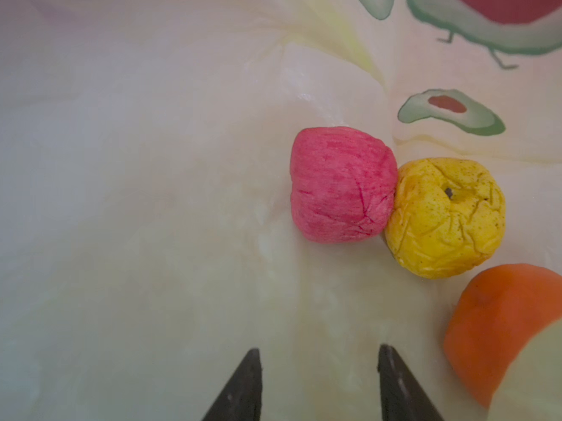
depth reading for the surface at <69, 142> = 22 cm
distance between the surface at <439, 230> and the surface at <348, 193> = 5 cm
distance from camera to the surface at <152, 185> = 21 cm
